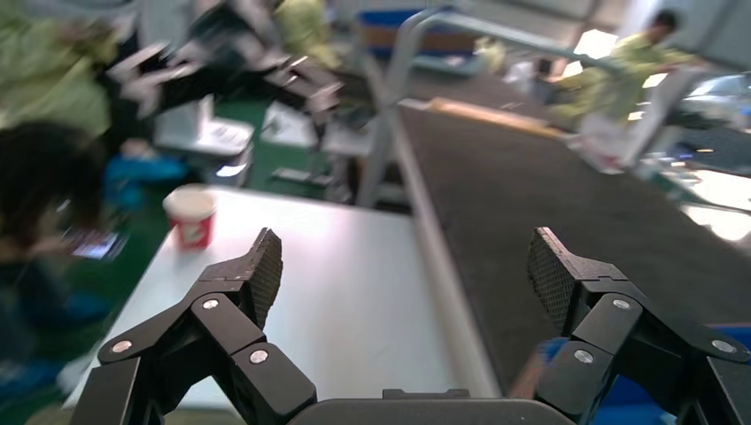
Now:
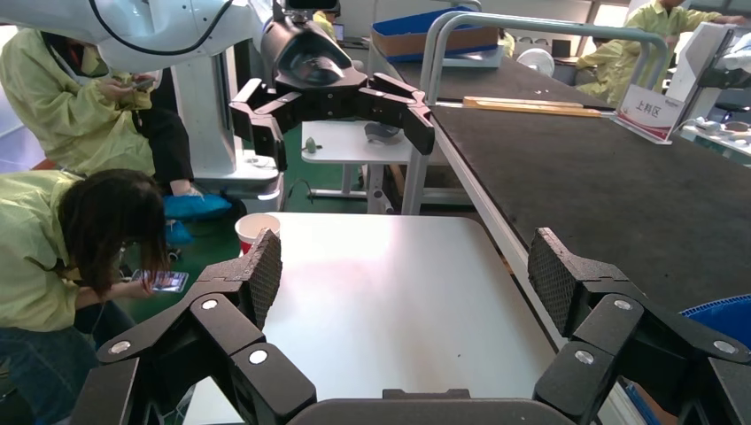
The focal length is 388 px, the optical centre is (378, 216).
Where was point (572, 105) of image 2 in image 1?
[535, 124]
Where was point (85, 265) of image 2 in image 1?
[8, 215]
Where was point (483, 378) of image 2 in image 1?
[397, 380]
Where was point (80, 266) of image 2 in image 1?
[4, 215]
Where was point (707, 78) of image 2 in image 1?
[671, 116]
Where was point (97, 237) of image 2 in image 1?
[23, 189]
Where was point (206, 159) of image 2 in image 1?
[169, 124]
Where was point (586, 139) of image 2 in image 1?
[540, 158]
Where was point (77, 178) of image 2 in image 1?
[7, 122]
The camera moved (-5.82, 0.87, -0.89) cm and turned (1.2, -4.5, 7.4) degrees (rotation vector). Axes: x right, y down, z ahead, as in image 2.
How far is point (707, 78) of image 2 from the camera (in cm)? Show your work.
In image 1: (671, 116)
Lens distortion: small
With the camera's turn undone = (671, 116) rotated by (-1.2, 4.5, -7.4) degrees = (704, 77)
Shift in x = 704 - 707 = -3 px, too small to triangulate
Depth by eye ~ 420.7 cm
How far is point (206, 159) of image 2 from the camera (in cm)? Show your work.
In image 1: (169, 124)
Lens distortion: small
With the camera's turn undone = (169, 124) rotated by (-1.2, 4.5, -7.4) degrees = (198, 160)
Shift in x = 198 - 206 = -8 px, too small to triangulate
Depth by eye ~ 255.9 cm
